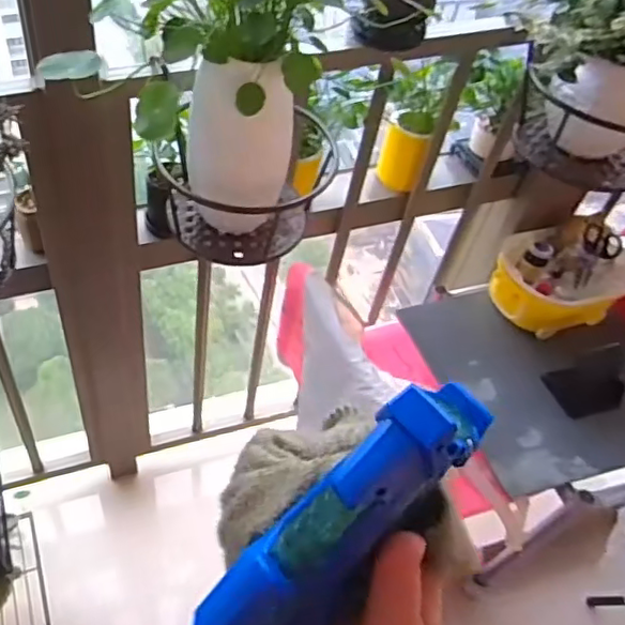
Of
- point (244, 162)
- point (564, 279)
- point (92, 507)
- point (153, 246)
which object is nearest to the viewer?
point (244, 162)

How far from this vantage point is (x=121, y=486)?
4.888ft

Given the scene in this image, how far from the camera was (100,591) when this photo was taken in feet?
5.505

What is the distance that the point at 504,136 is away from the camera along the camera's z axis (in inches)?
43.19

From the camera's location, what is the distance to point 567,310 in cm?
130.8

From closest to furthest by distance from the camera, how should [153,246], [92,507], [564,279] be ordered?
[153,246] → [564,279] → [92,507]

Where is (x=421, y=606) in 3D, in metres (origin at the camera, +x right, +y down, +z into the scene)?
(0.040, 0.123, 0.309)

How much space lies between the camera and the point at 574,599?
5.135ft

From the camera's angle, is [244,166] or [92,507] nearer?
[244,166]

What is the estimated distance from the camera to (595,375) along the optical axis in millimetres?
1264

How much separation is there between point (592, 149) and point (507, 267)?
12.59 inches

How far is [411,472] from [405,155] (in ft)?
3.015

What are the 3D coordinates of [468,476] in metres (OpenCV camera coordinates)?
(0.232, 0.252, 1.151)

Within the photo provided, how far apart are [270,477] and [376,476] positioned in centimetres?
7.0

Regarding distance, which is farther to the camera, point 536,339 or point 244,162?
point 536,339

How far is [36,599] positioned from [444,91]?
1231mm

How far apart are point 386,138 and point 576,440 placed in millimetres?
1033

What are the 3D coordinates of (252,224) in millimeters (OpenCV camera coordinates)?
(-82, -116, 754)

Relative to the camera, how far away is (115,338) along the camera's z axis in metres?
1.066

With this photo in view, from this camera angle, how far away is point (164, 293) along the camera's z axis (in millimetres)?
1433

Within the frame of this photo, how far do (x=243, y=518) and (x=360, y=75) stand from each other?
72.6 centimetres

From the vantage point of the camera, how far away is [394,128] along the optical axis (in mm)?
1095

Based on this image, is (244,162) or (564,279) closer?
(244,162)
